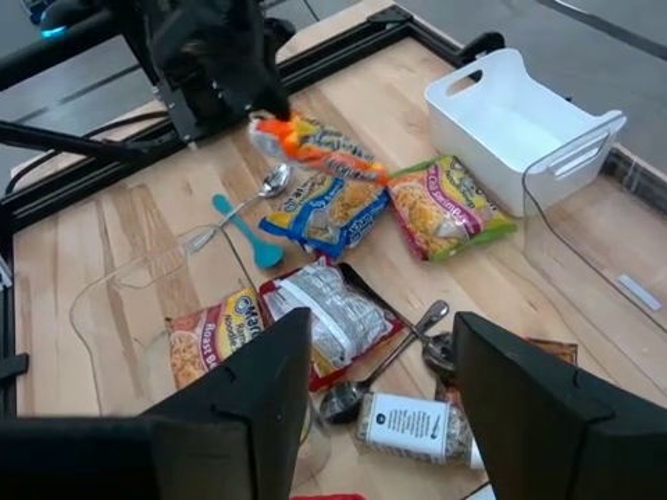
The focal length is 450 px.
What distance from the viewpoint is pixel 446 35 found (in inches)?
29.18

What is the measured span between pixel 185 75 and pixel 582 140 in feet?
1.761

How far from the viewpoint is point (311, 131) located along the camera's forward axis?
419mm

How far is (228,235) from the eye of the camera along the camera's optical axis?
600 millimetres

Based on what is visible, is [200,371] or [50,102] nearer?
[200,371]

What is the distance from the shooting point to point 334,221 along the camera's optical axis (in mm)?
512

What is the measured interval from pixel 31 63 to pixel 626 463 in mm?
1206

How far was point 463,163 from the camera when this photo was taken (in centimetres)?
55.5

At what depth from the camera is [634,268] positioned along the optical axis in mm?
448

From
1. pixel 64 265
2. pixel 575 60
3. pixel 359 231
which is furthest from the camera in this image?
pixel 575 60

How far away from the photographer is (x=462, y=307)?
467mm

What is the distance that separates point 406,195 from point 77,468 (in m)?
0.502

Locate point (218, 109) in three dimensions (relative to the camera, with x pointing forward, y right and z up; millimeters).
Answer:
(722, -182, 224)

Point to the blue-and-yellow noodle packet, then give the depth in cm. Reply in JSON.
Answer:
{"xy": [330, 210], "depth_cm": 52.1}

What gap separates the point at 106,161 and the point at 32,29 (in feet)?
1.684

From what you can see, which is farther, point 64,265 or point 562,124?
point 64,265

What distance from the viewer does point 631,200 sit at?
494 millimetres

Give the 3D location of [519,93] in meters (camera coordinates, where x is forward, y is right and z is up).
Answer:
(0.584, 0.242, 0.204)
